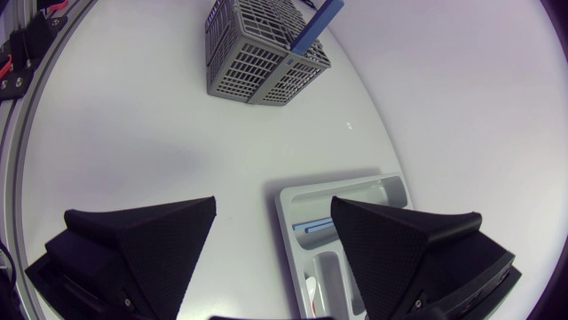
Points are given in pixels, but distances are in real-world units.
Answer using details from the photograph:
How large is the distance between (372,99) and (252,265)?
70.8 cm

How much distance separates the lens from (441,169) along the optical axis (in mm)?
482

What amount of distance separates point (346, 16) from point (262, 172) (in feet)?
2.857

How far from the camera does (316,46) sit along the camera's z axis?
0.276m

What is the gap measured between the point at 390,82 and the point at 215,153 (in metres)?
0.674

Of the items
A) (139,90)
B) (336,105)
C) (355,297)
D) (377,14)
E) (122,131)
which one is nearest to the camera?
(122,131)

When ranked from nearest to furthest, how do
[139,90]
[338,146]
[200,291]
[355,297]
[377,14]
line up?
1. [200,291]
2. [139,90]
3. [355,297]
4. [338,146]
5. [377,14]

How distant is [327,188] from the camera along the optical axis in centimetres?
27.6

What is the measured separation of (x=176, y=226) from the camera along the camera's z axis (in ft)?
0.209

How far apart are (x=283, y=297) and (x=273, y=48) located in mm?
310

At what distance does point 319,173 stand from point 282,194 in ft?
0.403

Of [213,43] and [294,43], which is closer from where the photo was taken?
[294,43]

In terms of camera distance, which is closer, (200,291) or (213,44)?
(200,291)

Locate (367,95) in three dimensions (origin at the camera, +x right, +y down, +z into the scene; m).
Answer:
(0.342, -0.202, 0.678)

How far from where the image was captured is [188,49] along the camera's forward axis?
0.292 metres

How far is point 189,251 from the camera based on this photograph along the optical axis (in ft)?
0.239

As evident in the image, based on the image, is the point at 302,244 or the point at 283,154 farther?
the point at 283,154

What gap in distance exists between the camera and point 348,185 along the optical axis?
0.985 feet

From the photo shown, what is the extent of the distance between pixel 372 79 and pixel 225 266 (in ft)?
2.522

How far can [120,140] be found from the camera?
0.180 metres

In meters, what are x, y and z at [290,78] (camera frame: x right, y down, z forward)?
(0.022, -0.104, 0.284)

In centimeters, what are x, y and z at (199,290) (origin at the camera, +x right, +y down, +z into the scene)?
(-8.1, 14.8, 16.4)

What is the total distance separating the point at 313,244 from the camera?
0.253 meters
